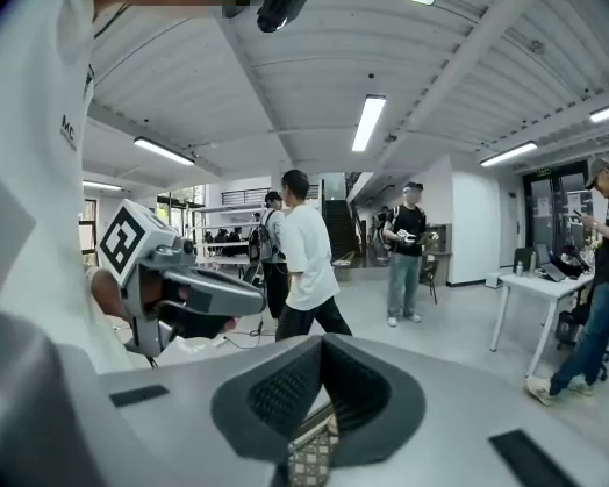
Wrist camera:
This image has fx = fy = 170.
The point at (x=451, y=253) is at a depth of 109.3 in.
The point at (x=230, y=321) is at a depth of 7.6 in.
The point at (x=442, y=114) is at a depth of 67.4 in.
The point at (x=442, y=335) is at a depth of 56.9 in.
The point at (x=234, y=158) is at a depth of 131.2 in.
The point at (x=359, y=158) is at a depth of 138.8 in.
